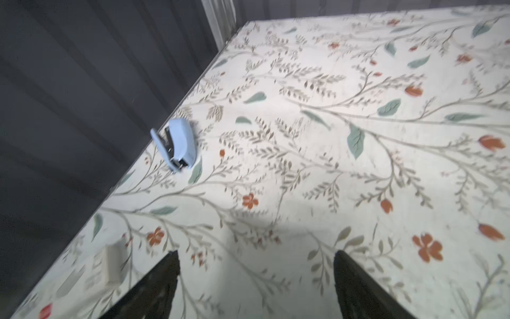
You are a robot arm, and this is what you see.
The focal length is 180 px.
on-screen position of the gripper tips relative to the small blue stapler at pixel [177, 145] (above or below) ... below
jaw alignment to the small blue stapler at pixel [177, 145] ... 3.1 inches to the left and 0.6 inches up
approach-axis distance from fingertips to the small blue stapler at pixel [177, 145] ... 4.3 inches
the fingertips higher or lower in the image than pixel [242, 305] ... higher
